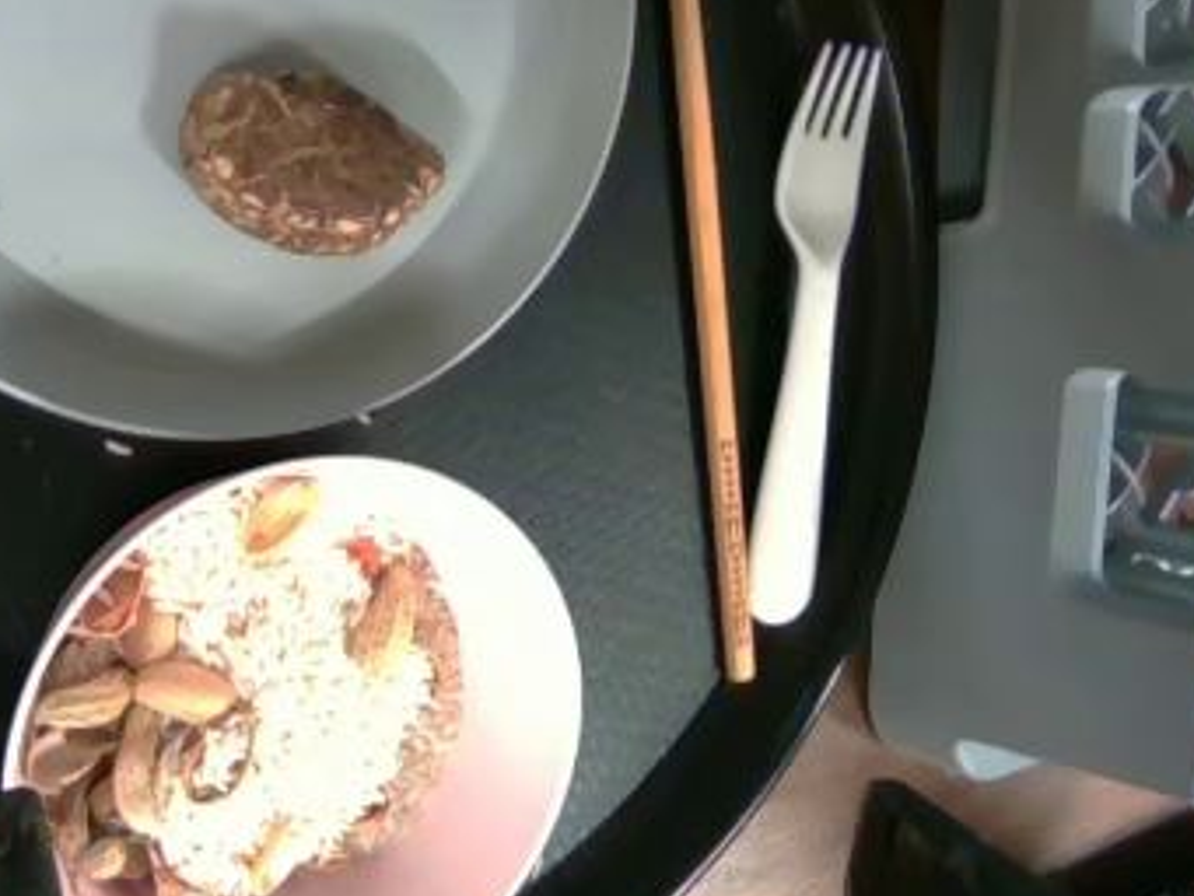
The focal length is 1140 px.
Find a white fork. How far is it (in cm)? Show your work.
Pixel: (821, 166)
Edge pixels: (764, 621), (839, 48)
Size in the image = √((839 − 764)² + (621 − 48)²) = 578 px
Physical size ≈ 16.0 cm
Depth = focal length × physical size ÷ size in the image = 1140 × 16.0 ÷ 578 = 31.6 cm
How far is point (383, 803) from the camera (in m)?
0.257
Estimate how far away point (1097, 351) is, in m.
0.294
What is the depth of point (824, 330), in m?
0.317
